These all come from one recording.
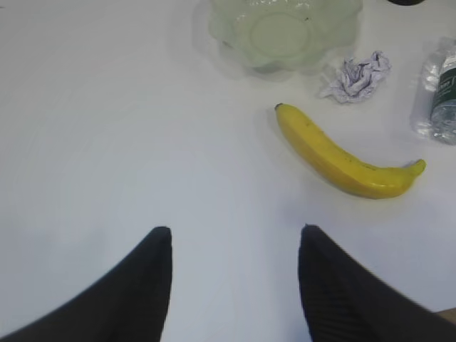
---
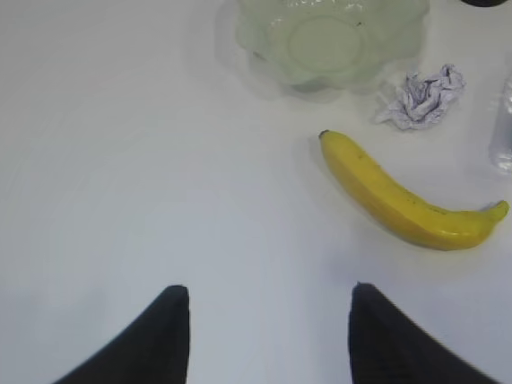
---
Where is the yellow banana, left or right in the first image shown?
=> right
